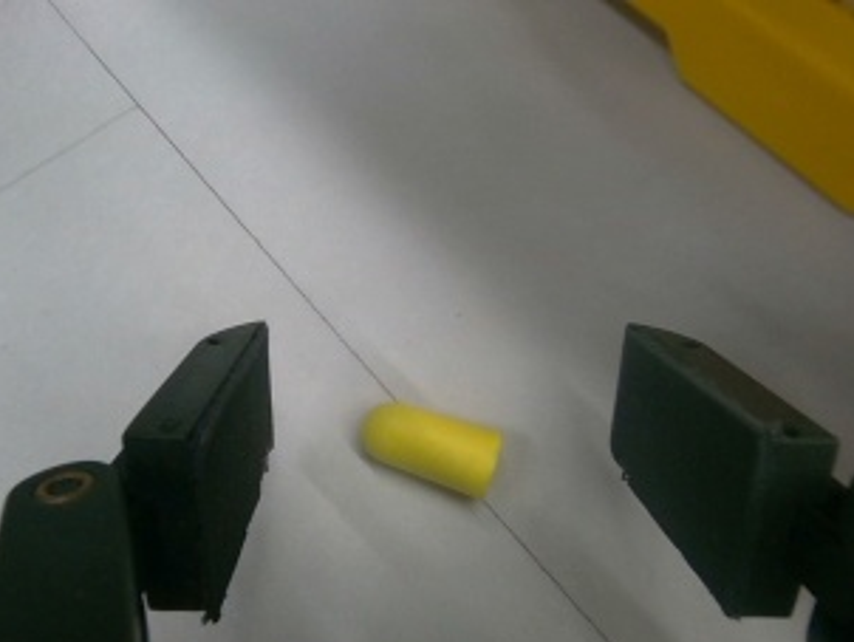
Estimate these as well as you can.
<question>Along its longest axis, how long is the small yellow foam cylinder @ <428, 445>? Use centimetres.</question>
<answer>Approximately 2.4 centimetres</answer>
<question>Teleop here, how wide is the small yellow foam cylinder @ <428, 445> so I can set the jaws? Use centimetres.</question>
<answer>Approximately 1.1 centimetres</answer>
